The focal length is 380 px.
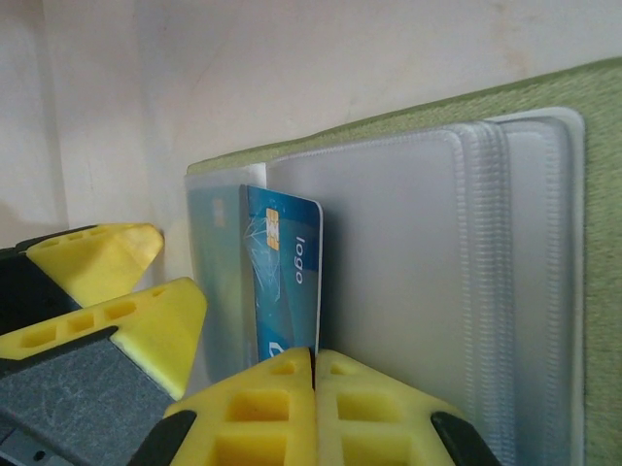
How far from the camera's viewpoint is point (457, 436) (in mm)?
58

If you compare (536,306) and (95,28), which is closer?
(536,306)

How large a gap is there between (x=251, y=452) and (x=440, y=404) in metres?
0.033

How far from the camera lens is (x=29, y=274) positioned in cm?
18.8

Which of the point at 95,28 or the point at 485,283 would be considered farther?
the point at 95,28

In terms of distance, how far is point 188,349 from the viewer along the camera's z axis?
13.4 cm

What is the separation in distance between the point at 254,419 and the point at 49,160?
61.4cm

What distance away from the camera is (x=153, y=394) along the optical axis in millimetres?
122

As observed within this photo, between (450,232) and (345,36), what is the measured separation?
0.054m

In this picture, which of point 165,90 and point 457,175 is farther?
point 165,90

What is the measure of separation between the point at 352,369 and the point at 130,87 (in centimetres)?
22.6

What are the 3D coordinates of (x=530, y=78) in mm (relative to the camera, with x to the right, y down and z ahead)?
(36, -25, 62)

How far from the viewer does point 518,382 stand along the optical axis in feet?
0.218

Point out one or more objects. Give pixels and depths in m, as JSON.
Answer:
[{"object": "blue card", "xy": [287, 282], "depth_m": 0.113}]

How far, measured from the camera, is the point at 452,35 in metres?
0.071

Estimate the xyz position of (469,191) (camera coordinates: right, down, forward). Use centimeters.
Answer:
(3.0, -0.8, 7.1)

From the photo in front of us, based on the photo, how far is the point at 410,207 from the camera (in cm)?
8.2

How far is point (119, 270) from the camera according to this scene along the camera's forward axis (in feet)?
0.687
